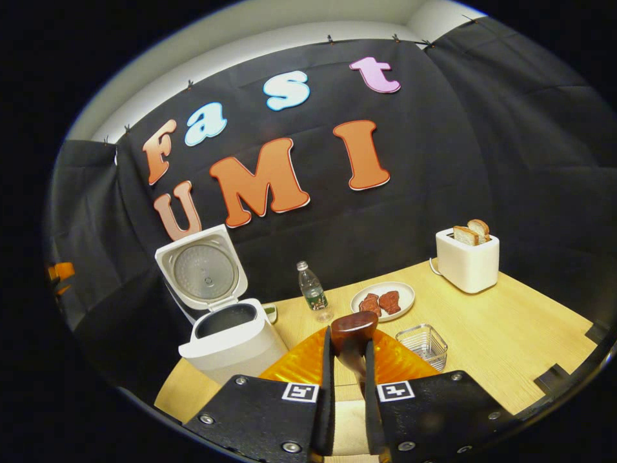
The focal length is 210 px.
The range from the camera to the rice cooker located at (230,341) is 308 millimeters.
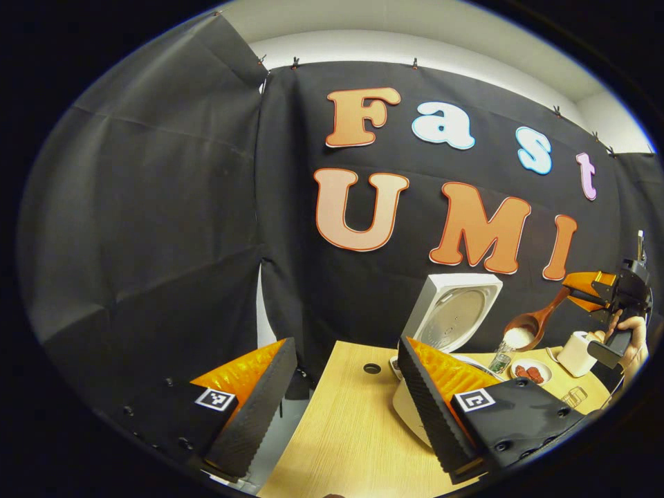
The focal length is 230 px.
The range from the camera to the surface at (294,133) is 790 millimeters.
